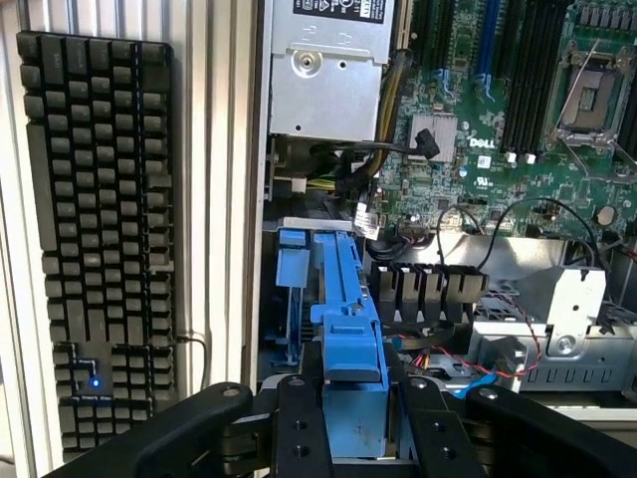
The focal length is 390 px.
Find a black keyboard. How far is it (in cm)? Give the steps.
Location: (98, 92)
Endpoints: (41, 245), (173, 232)
Size in the image = √((173 - 41)² + (245 - 232)²) = 133 px
Actual size ≈ 12.2 cm
Distance from the camera = focal length × actual size / size in the image = 390 × 12.2 / 133 = 35.8 cm
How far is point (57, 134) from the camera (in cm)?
34.5
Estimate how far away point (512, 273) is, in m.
0.441
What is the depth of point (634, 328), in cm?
36.8
